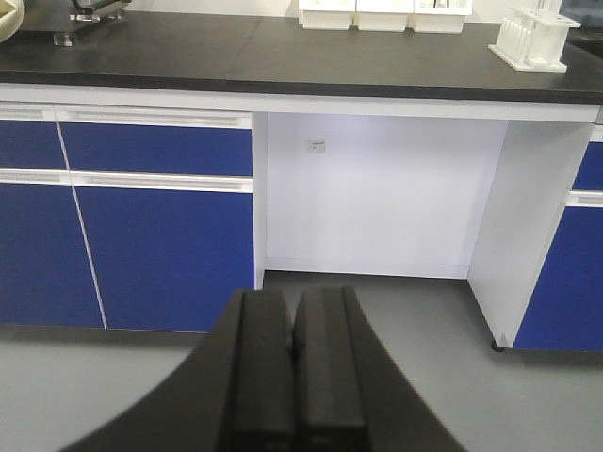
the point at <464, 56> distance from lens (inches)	43.0
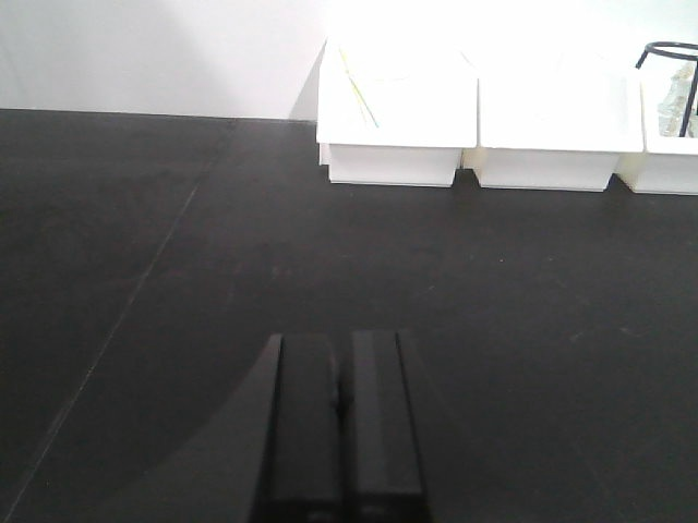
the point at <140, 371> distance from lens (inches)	12.9
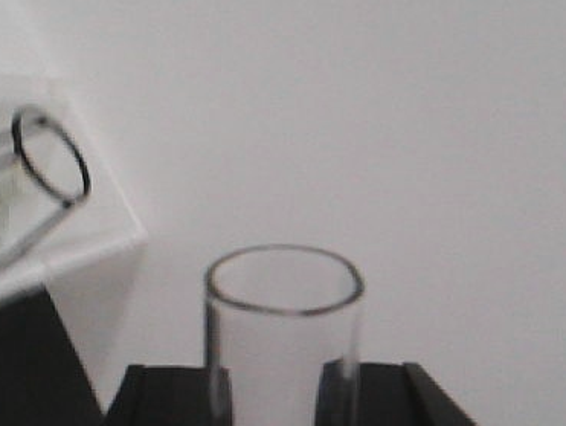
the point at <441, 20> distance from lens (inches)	23.9
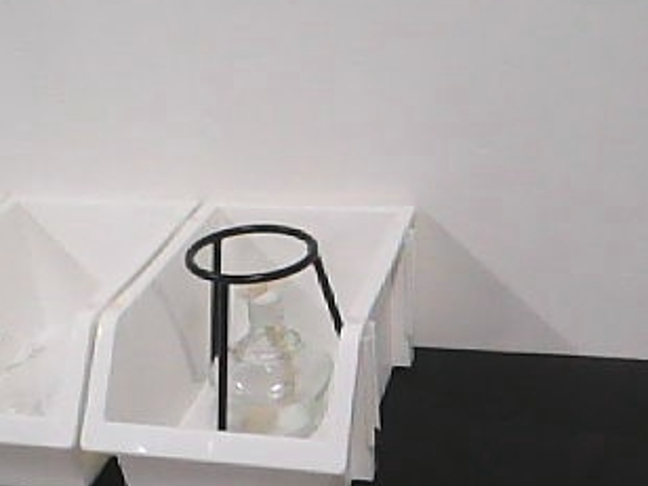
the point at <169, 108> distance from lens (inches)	29.2
